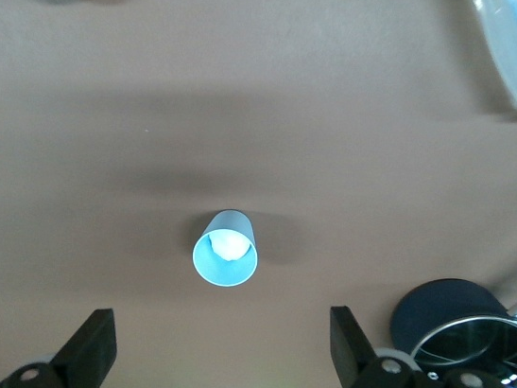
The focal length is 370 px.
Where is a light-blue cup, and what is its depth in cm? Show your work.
Pixel: (238, 271)
Edge pixels: (218, 214), (230, 286)
Apparent size = sqrt((230 - 218)**2 + (286 - 214)**2) = 73 px
Actual size ~ 9.2 cm
Distance from the camera = focal length * actual size / apparent size = 370 * 9.2 / 73 = 46.6 cm
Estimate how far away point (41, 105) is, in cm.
46.8
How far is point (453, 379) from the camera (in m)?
0.097
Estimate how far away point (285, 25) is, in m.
0.421
